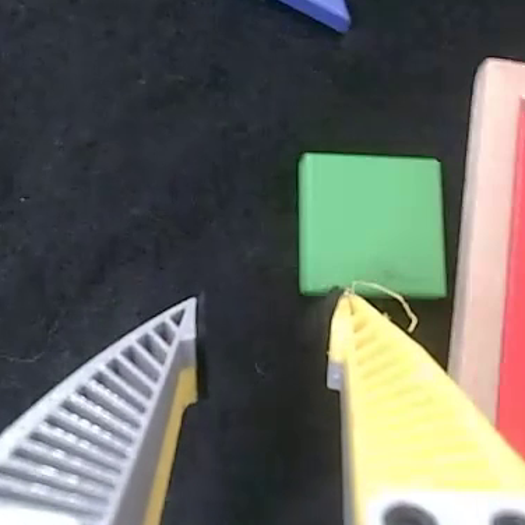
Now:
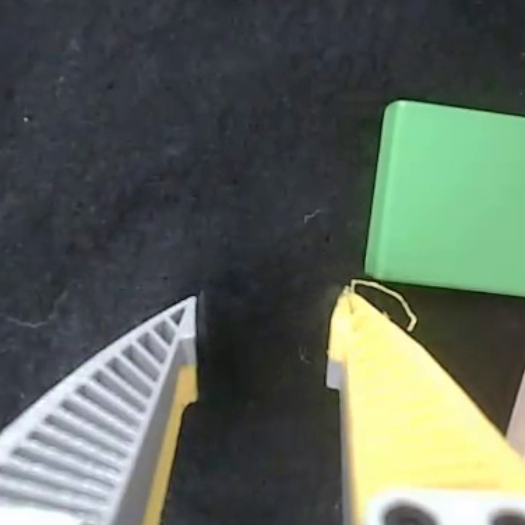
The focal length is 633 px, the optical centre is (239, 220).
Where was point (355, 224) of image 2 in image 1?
[286, 255]
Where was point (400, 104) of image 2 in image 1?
[308, 155]
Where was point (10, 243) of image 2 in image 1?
[10, 296]
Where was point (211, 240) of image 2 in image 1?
[172, 279]
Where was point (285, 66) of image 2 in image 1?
[218, 141]
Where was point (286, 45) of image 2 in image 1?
[218, 126]
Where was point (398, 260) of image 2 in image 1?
[326, 277]
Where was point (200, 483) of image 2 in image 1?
[179, 492]
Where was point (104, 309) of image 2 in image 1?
[88, 343]
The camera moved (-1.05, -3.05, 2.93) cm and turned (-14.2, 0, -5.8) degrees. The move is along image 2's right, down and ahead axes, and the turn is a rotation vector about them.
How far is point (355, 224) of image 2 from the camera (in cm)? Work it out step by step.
Same point in image 1: (286, 255)
Lens distortion: small
Corrected for the turn = (286, 255) rotated by (14.2, 0, 5.8) degrees = (291, 102)
Shift in y = 102 - 224 = -122 px
Pixels from centre = 102 - 220 = -118 px
Depth = (focal length · move down - pixels from centre · move ahead) / shift = (633 · (-3.05) - (-118) · 2.93) / (-122) = (-1930.65 - (-345.74)) / (-122) = -1584.91 / (-122) = 13.0 cm
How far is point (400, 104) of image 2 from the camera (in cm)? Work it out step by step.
Same point in image 1: (308, 155)
Lens distortion: small
Corrected for the turn = (308, 155) rotated by (14.2, 0, 5.8) degrees = (327, -3)
Shift in y = -3 - 104 = -107 px
Pixels from centre = -3 - 220 = -223 px
Depth = (focal length · move down - pixels from centre · move ahead) / shift = (633 · (-3.05) - (-223) · 2.93) / (-107) = (-1930.65 - (-653.39)) / (-107) = -1277.26 / (-107) = 11.9 cm
